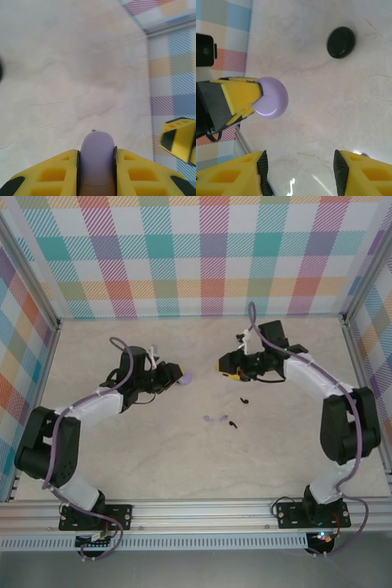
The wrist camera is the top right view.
- depth at the black round glossy case near <340, 42>: 246 mm.
- hand-cam up/down offset from the tool axis to the black round glossy case near <340, 42>: Up by 42 mm.
- the black round glossy case near <340, 42> offset from gripper (L/R): Right by 64 mm.
